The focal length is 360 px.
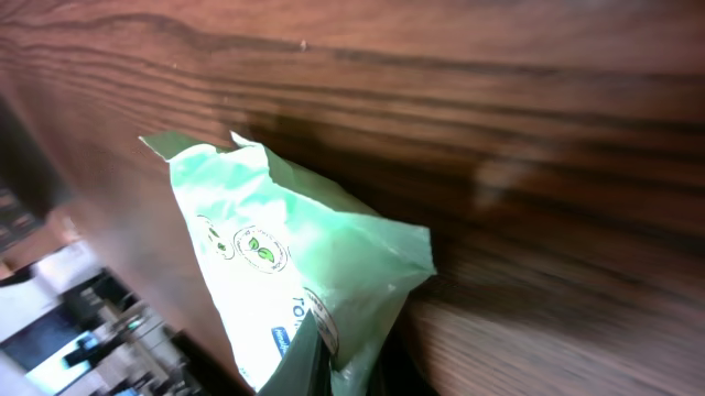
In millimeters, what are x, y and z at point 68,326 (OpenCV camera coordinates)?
(-1958, 907, 2470)

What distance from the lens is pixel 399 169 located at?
2.94 inches

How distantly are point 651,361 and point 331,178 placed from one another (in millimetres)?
73

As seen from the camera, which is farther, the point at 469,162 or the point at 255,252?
the point at 255,252

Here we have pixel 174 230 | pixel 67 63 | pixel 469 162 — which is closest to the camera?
pixel 469 162

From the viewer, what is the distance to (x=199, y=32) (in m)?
0.092

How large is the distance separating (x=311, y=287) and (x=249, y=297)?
0.040 meters

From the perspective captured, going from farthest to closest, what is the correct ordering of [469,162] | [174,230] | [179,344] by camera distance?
[179,344], [174,230], [469,162]

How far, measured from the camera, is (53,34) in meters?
0.162

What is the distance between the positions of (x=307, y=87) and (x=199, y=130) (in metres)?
0.061

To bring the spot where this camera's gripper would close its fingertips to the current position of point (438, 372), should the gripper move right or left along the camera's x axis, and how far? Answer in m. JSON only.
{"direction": "right", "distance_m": 0.028}

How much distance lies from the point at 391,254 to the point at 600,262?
0.119ft

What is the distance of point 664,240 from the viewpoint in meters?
0.050

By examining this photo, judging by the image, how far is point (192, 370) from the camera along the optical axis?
0.415 meters

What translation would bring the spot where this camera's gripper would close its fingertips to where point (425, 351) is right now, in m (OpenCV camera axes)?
(0.023, 0.012, 0.012)

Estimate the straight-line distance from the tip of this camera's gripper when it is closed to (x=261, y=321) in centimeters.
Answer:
2.9

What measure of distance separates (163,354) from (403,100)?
3.077 m

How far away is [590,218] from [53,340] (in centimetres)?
326.3

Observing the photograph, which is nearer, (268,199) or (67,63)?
(268,199)

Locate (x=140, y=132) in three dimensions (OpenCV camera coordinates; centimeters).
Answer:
(-9.4, -2.9, 16.0)

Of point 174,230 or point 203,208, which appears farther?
point 174,230

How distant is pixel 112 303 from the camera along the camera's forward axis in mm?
2835

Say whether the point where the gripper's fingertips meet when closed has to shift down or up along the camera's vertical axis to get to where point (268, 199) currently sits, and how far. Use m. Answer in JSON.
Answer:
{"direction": "up", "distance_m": 0.034}

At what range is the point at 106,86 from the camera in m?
0.154

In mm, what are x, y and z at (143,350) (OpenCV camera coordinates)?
(-1431, 1073, 2467)

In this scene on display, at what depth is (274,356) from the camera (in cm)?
10.9

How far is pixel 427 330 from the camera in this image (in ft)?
0.331
